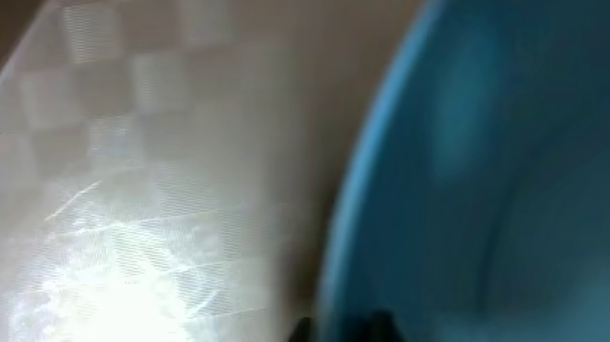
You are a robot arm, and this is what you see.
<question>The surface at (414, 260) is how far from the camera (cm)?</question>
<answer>The surface at (414, 260) sits about 10.1 cm away.</answer>
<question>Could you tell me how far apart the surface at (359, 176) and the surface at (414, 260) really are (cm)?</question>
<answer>I get 2.3 cm.</answer>
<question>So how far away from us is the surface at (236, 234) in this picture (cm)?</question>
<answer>It's roughly 11.2 cm from the lens.</answer>
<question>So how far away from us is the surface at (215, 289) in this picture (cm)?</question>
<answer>Close to 11.4 cm.</answer>
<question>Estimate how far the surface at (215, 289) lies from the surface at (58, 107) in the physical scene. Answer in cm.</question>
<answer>The distance is about 5.5 cm.</answer>
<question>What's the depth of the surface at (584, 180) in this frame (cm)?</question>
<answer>The camera is 10.4 cm from the surface at (584, 180).</answer>
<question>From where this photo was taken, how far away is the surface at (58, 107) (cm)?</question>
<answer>Somewhere near 11.0 cm.</answer>
